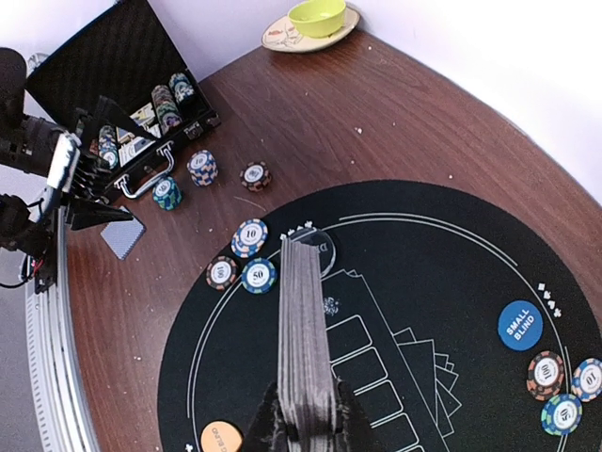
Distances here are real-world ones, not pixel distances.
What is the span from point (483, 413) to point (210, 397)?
0.892 feet

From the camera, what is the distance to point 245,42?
24.85 inches

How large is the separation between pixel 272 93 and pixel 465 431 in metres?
0.54

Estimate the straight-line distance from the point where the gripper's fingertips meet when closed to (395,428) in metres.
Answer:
0.21

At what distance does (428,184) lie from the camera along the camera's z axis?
349 mm

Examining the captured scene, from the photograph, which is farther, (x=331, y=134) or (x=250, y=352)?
(x=331, y=134)

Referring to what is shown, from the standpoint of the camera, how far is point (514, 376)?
229mm

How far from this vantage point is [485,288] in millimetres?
277

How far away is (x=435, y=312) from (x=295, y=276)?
0.716 ft

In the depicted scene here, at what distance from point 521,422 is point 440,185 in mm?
269

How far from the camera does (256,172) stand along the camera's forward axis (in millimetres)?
408

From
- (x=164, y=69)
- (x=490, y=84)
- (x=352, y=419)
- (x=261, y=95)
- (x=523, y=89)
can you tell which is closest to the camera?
(x=352, y=419)

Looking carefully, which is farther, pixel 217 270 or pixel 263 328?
pixel 217 270

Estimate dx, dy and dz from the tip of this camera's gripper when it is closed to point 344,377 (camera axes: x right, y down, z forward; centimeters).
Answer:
(3.5, 8.9, 18.3)

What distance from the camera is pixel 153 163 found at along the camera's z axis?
1.590 feet

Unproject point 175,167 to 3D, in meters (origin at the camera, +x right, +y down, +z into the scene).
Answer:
(-0.210, -0.091, 0.483)

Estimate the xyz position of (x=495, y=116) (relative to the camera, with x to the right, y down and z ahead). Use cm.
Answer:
(26.3, -14.8, 37.2)

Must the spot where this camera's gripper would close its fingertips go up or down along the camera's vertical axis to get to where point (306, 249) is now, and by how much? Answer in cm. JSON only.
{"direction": "up", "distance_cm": 4.4}

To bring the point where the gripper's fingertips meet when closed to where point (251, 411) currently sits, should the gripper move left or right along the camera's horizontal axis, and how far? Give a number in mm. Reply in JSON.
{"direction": "left", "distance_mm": 56}

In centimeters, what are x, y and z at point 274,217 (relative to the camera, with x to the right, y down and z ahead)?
(-3.8, -0.8, 38.1)

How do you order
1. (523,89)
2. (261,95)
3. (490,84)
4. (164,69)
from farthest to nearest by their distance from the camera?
(164,69), (261,95), (490,84), (523,89)

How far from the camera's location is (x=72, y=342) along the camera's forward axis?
0.38 metres

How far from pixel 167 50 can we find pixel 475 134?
58.2cm

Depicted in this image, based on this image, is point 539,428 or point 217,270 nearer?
point 539,428

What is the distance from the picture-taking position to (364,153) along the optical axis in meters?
0.40

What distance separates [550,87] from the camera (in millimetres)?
274

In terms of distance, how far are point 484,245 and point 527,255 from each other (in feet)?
0.16
